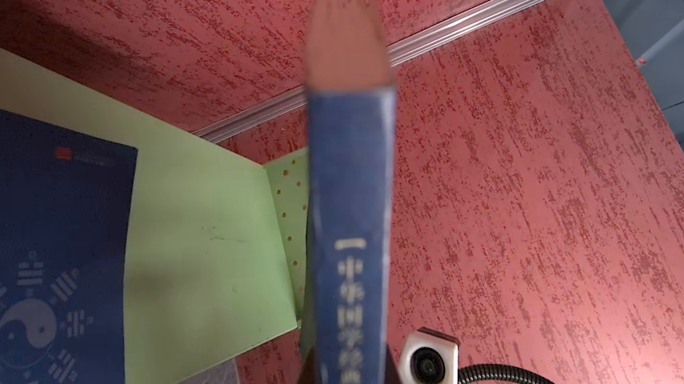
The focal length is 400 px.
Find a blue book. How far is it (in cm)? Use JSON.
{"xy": [348, 119], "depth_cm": 4.8}
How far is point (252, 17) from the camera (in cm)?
60.5
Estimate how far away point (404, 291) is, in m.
0.802
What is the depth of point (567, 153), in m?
0.769
